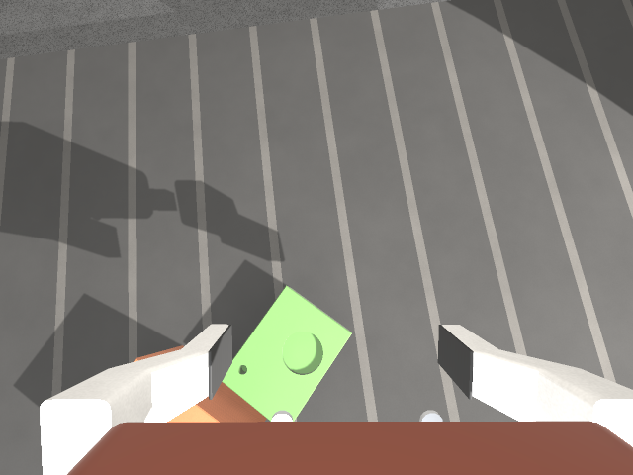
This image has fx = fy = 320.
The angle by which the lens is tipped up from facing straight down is 12 degrees.
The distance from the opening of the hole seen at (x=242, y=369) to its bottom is 9 millimeters.
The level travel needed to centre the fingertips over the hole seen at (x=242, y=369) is 59 millimeters.
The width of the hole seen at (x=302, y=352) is 26 millimeters.
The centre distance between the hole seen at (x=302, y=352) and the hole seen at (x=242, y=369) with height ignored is 38 millimeters.
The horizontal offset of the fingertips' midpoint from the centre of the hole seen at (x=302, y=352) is 22 millimeters.
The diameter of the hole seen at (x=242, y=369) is 6 millimeters.
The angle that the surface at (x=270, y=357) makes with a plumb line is 90 degrees.
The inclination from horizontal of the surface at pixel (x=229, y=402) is 90 degrees.
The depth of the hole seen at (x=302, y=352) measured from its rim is 4 millimeters.
